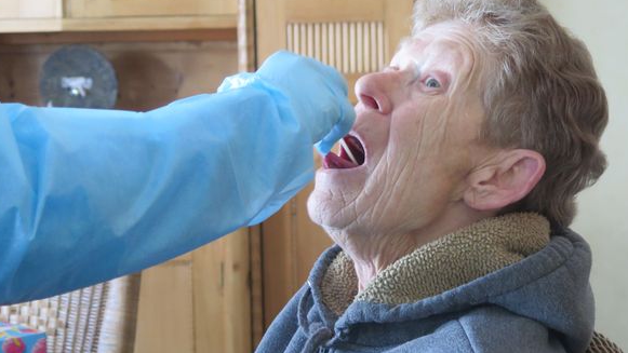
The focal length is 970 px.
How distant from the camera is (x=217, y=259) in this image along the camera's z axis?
2.80 meters

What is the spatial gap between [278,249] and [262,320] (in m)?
0.24

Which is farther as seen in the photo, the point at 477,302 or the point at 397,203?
the point at 397,203

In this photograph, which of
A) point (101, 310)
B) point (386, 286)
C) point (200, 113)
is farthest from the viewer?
point (101, 310)

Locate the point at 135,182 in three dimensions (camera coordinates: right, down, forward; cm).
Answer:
(-15, 1, 84)

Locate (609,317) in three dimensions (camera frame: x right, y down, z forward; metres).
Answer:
(0.87, 0.42, 2.84)

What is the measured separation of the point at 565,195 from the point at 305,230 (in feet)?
5.08

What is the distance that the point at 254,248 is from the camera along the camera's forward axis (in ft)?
9.08

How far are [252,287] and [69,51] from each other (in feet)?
3.32

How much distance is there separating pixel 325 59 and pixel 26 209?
1.88m

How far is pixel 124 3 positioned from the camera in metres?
2.86

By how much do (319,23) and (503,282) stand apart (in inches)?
67.2

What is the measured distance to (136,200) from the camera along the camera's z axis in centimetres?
84

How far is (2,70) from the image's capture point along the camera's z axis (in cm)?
354

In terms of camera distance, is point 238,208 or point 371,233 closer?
point 238,208

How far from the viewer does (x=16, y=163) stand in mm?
788

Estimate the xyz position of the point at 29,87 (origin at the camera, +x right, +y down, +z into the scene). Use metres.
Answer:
(-1.02, -0.32, 3.51)

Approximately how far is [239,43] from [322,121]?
1.67m

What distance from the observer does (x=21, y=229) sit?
2.54ft

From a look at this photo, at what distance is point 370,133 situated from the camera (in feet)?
4.11

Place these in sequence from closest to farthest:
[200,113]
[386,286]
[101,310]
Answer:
[200,113] → [386,286] → [101,310]

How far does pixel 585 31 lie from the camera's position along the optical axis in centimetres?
279

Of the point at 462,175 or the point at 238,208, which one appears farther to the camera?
the point at 462,175
